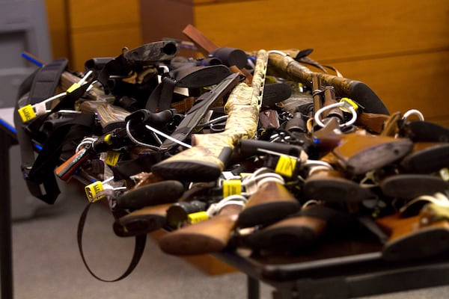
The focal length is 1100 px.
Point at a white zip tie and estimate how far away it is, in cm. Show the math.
Location: (168, 136)
Edge pixels: (145, 125), (190, 147)
Span in pixels = √((190 − 145)² + (147 − 125)²) = 50 px
Actual span ≈ 11.7 cm
Distance = focal length × actual span / span in pixels = 1100 × 11.7 / 50 = 257.4 cm
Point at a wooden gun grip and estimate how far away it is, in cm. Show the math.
Location: (202, 235)
Edge pixels: (162, 250), (241, 208)
Span in pixels = √((241 − 162)² + (250 − 208)²) = 89 px
Actual span ≈ 16.8 cm
Distance = focal length × actual span / span in pixels = 1100 × 16.8 / 89 = 207.6 cm
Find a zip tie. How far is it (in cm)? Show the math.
Location: (42, 105)
Edge pixels: (21, 117), (91, 73)
Span in pixels = √((91 − 21)² + (117 − 73)²) = 83 px
Actual span ≈ 23.3 cm
Distance = focal length × actual span / span in pixels = 1100 × 23.3 / 83 = 308.8 cm
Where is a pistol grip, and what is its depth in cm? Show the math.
Location: (72, 164)
Edge pixels: (57, 176), (88, 149)
Span in pixels = √((88 − 57)² + (176 − 149)²) = 41 px
Actual span ≈ 10.1 cm
Distance = focal length × actual span / span in pixels = 1100 × 10.1 / 41 = 271.0 cm
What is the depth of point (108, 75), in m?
3.108
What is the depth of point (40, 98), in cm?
323.6
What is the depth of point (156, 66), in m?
3.086
